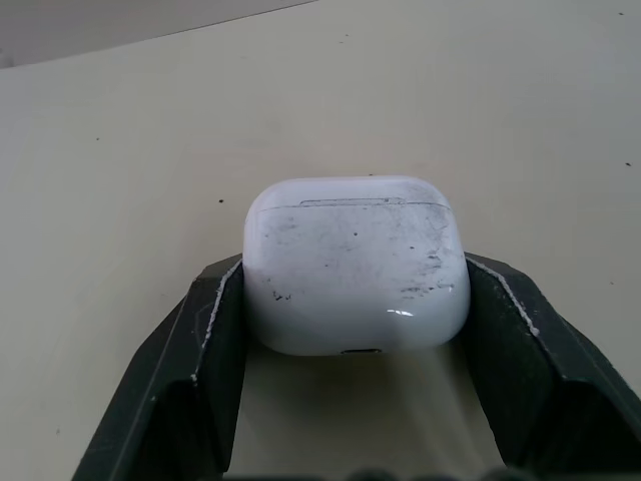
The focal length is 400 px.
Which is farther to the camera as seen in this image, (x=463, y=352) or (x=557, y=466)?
(x=463, y=352)

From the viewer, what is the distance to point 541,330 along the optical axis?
6.4 cm

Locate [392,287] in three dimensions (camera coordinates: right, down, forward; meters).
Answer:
(0.014, 0.009, 0.077)

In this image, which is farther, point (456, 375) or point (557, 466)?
point (456, 375)

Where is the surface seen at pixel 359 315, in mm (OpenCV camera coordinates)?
(7, 15, 78)

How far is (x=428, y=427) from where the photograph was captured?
0.267 ft

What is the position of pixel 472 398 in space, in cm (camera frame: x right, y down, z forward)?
(3.2, 3.4, 8.4)

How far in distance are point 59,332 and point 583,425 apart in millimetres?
103

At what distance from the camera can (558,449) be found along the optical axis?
0.205ft

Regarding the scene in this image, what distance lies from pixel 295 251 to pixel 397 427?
0.042 m

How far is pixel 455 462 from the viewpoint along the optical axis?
7.8 centimetres

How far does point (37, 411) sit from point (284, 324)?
0.053 meters

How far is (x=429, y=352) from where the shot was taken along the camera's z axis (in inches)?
3.50

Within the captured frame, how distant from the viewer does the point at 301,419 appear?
79 mm

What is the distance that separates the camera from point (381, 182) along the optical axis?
0.089 metres

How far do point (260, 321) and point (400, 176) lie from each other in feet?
0.149

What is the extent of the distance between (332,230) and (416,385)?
0.038 meters

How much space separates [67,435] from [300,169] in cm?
8.0

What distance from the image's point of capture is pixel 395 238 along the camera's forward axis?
0.081 metres

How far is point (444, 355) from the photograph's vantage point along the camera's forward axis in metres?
0.089

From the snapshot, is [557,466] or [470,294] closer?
[557,466]
